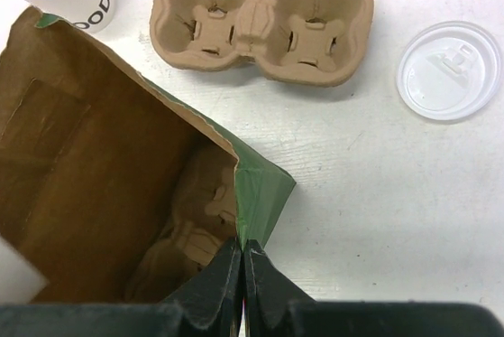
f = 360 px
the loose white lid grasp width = 10 centimetres
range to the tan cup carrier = 35 centimetres
